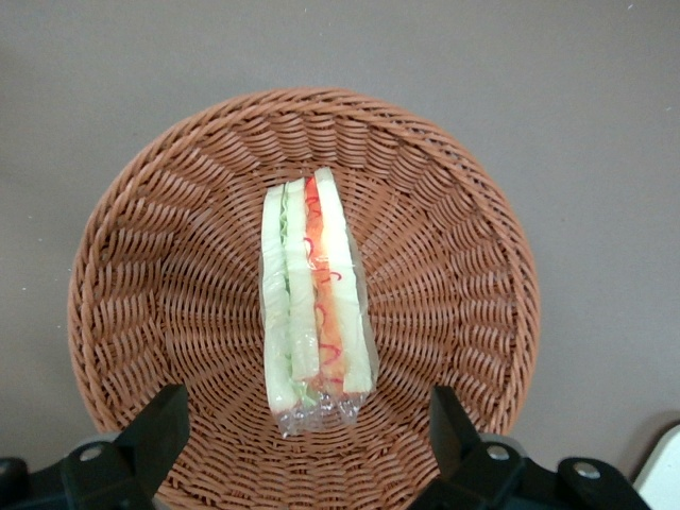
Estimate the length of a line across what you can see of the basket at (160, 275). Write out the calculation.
True size ≈ 28.9 cm
Edges: (68, 299), (539, 299)
Size in pixels = 539 − 68 = 471 px
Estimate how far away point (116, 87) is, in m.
0.286
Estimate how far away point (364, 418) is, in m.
0.304
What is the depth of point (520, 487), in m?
0.097
